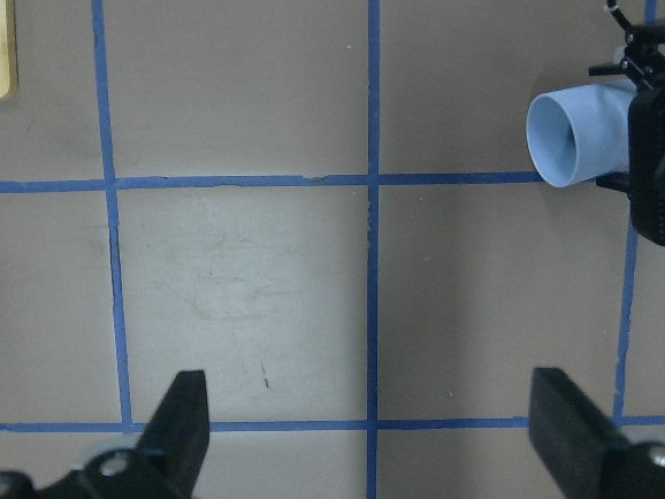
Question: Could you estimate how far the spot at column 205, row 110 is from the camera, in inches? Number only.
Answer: 18.8

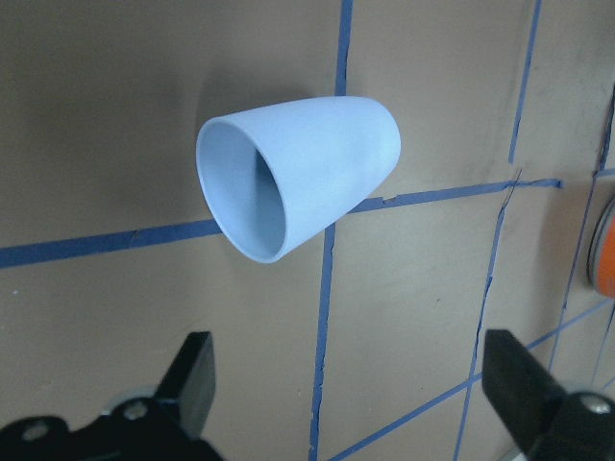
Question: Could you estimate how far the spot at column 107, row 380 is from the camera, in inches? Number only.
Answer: 10.1

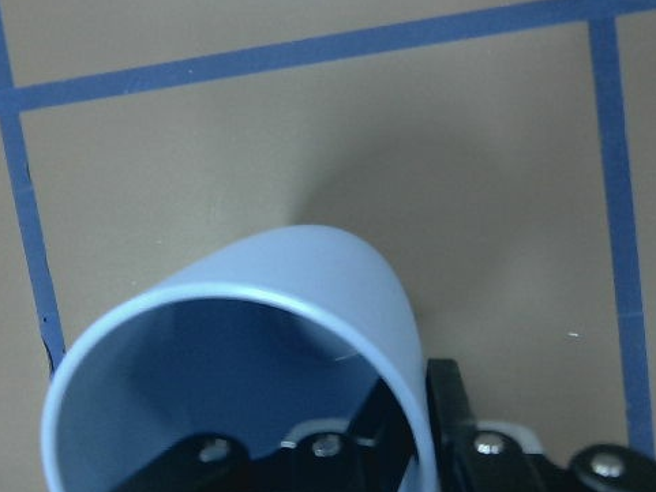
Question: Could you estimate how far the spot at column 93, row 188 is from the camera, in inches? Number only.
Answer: 10.7

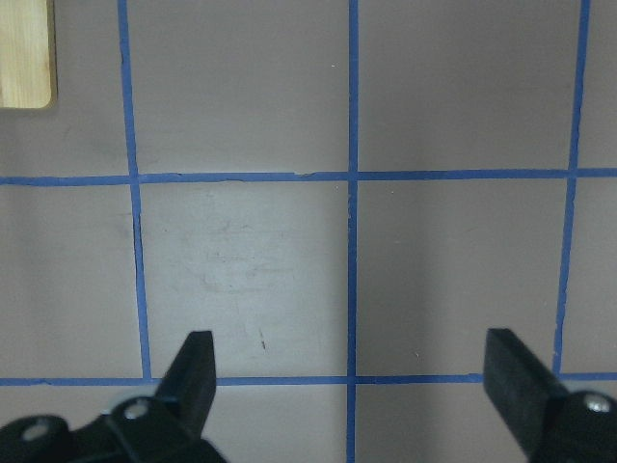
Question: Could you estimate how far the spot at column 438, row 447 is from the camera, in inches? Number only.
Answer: 21.3

